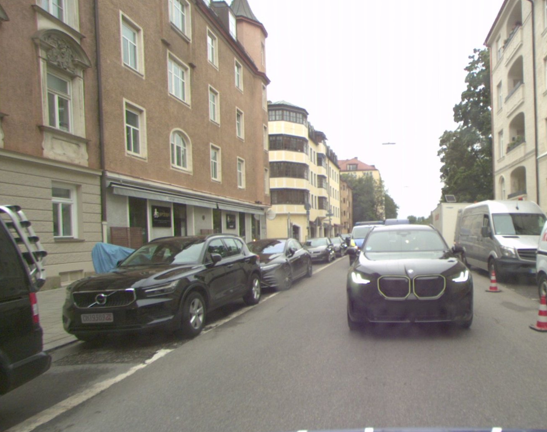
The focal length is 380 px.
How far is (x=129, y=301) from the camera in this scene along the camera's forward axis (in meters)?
5.71

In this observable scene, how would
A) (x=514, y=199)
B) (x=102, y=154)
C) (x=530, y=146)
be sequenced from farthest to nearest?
(x=514, y=199)
(x=530, y=146)
(x=102, y=154)

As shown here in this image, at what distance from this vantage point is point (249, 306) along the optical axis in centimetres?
859

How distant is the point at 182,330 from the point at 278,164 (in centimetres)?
4118

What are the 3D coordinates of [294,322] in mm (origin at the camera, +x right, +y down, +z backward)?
(437, 2060, -7358)

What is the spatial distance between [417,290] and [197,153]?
18.3m

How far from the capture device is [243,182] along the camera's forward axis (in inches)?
1100

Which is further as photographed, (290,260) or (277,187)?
(277,187)

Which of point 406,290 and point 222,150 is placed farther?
point 222,150

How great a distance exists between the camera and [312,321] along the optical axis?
23.5ft

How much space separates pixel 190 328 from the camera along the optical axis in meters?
6.23

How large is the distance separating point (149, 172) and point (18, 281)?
1409 cm

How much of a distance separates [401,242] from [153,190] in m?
13.4

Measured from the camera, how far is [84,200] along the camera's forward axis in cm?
1441

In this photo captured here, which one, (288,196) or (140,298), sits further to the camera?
(288,196)

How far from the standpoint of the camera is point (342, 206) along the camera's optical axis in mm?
76467

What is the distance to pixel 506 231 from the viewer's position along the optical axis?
10848 millimetres

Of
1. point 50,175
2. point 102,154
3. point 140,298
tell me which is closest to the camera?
point 140,298

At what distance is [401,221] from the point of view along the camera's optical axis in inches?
984

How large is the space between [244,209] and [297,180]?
826 inches

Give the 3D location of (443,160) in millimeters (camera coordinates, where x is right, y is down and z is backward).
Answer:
(21607, -7144, -45197)

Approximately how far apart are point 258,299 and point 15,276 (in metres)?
5.42

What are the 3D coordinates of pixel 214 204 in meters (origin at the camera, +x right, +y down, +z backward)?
(-2.97, -0.54, -22.43)
